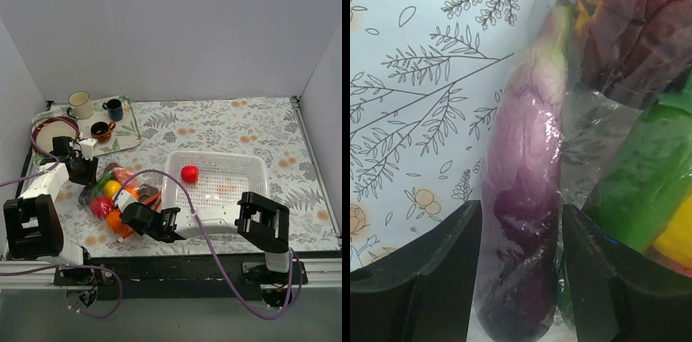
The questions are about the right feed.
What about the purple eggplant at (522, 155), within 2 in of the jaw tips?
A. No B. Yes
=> B
